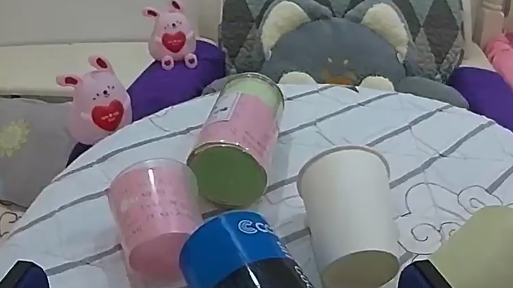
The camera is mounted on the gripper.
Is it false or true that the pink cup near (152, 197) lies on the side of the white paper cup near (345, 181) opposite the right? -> True.
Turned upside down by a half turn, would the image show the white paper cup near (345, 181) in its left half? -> Yes.
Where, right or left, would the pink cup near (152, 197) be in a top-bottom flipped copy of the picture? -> Left.
